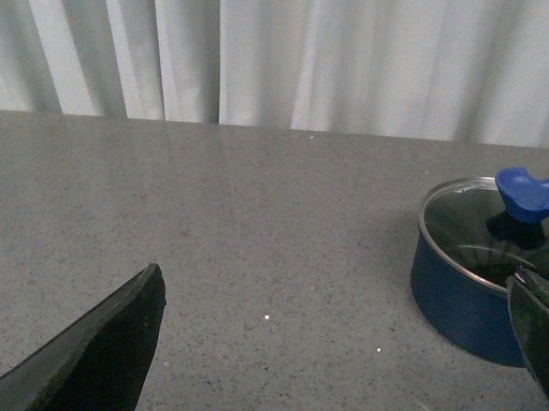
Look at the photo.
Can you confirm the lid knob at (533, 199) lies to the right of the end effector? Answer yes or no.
yes
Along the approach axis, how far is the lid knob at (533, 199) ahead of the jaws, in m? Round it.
0.22
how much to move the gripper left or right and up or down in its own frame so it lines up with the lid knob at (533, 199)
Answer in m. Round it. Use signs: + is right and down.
(0.19, 0.11)
